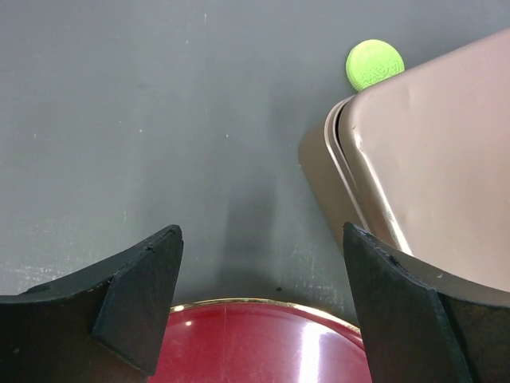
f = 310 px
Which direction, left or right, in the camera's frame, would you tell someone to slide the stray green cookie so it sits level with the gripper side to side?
left
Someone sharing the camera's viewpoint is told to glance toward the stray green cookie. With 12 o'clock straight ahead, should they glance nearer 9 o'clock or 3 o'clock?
3 o'clock
